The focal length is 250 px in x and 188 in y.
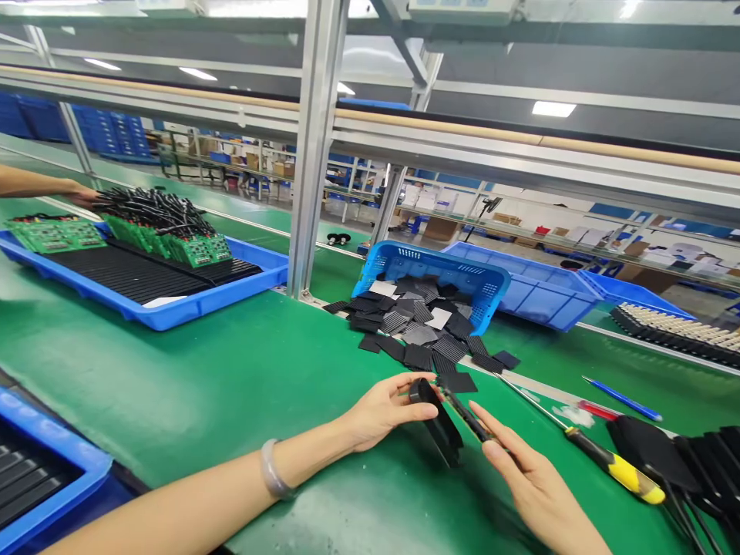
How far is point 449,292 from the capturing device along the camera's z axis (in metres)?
0.69

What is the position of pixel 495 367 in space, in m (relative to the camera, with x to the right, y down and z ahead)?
(0.266, 0.253, 0.504)

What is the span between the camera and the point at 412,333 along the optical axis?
54.8cm

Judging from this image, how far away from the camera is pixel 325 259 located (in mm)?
1049

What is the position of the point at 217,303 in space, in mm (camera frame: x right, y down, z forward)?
(-312, 71, 521)

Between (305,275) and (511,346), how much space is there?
22.43 inches

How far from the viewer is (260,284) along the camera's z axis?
61.0 centimetres

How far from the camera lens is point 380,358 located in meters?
0.47

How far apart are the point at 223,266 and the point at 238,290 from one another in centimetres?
19.4

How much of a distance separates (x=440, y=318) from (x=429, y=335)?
0.227 feet

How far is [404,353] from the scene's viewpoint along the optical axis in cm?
49.0

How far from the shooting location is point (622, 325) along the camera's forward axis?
2.769 feet

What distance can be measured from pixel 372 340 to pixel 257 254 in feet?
1.59

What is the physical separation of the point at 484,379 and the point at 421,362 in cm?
13.0

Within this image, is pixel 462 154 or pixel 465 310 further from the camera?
pixel 465 310

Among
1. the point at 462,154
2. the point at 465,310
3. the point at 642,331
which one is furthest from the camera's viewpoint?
the point at 642,331

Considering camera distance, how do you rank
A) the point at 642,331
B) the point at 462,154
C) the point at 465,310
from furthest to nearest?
the point at 642,331 → the point at 465,310 → the point at 462,154

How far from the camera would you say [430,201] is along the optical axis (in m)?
3.81

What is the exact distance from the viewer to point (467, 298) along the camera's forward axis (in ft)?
2.17

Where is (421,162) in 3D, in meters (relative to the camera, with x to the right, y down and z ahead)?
(0.161, -0.473, 0.755)

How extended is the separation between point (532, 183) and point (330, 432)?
0.82 meters

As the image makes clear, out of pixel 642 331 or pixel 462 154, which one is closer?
pixel 462 154
